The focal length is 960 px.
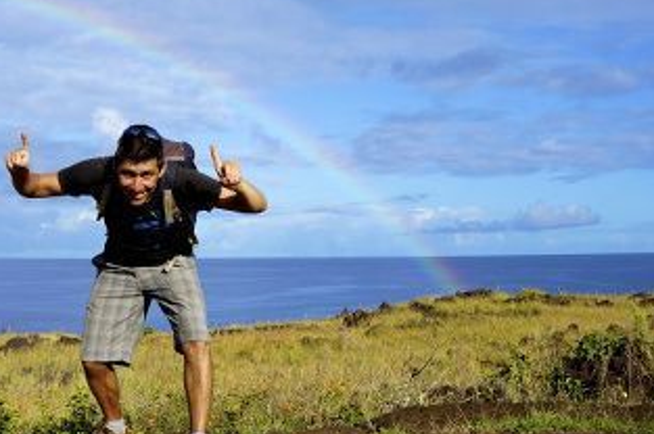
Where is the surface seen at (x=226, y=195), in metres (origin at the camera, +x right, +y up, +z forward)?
(-0.65, 0.14, 6.13)

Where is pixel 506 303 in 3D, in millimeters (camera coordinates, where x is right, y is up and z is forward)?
(5392, -2622, 30495)

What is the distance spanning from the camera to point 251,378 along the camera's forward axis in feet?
40.2

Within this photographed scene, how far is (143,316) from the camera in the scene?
6.64 meters

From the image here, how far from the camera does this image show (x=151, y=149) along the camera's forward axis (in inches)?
238

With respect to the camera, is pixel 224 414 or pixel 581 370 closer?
pixel 224 414

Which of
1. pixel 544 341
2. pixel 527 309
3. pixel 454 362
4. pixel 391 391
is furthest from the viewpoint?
pixel 527 309

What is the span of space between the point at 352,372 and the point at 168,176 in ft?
17.7

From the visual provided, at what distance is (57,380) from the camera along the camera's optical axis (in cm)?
1504

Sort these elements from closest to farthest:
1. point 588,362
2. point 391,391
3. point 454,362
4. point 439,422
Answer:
point 439,422 → point 391,391 → point 588,362 → point 454,362

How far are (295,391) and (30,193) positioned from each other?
4012 millimetres

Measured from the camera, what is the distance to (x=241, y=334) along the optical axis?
2643 centimetres

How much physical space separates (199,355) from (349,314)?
2481 centimetres

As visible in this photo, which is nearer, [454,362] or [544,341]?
[454,362]

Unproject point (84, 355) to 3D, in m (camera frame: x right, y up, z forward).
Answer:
(-1.73, -1.00, 6.75)

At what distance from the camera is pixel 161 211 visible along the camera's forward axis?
20.8 feet

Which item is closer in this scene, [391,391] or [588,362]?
[391,391]

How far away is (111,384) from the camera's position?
684 centimetres

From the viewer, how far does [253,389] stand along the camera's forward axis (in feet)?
33.4

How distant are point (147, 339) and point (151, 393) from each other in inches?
517

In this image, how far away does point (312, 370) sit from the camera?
1135cm

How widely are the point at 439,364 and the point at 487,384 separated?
3.79 m

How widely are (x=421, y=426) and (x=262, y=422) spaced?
1353 millimetres
